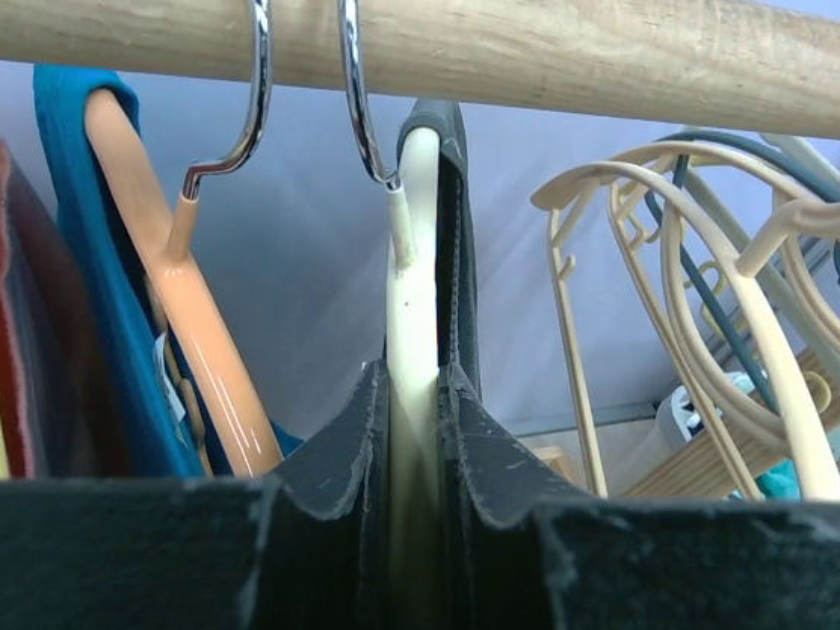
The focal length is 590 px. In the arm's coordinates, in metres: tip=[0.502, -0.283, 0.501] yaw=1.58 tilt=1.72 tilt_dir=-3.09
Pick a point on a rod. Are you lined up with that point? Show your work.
Rod: at (469, 21)
Spot straight below the gripper: (417, 379)
Error right in the picture: about -0.013 m, ignoring height (the point only appears right of the landing spot because of the viewpoint)
Error up in the picture: about 0.006 m
Picture right, in the arm's axes = (cos(yaw), sin(yaw)) = (cos(1.58), sin(1.58)) = (-0.009, 1.000)
Picture up, in the arm's axes = (-sin(yaw), cos(yaw)) = (-1.000, -0.009)
Move = error right * picture right + error up * picture up = -0.013 * (-0.009, 1.000) + 0.006 * (-1.000, -0.009) = (-0.006, -0.013) m
Goal = tip + move = (0.502, -0.283) + (-0.006, -0.013) = (0.496, -0.296) m
Distance to move = sqrt((-0.006)^2 + (-0.013)^2) = 0.014 m
Lined up (within 0.02 m)? 0.014 < 0.02, so yes
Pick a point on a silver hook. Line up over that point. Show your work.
Silver hook: at (263, 21)
Spot straight below the gripper: (417, 379)
Error right in the picture: about -0.044 m
Error up in the picture: about -0.007 m, ignoring height (the point only appears above the landing spot because of the viewpoint)
Picture right, in the arm's axes = (cos(yaw), sin(yaw)) = (cos(1.58), sin(1.58)) = (-0.009, 1.000)
Picture up, in the arm's axes = (-sin(yaw), cos(yaw)) = (-1.000, -0.009)
Move = error right * picture right + error up * picture up = -0.044 * (-0.009, 1.000) + (-0.007) * (-1.000, -0.009) = (0.007, -0.044) m
Goal = tip + move = (0.502, -0.283) + (0.007, -0.044) = (0.509, -0.327) m
Distance to move = sqrt(0.007^2 + (-0.044)^2) = 0.045 m
Lined up before moving (within 0.02 m)? 0.045 >= 0.02, so no
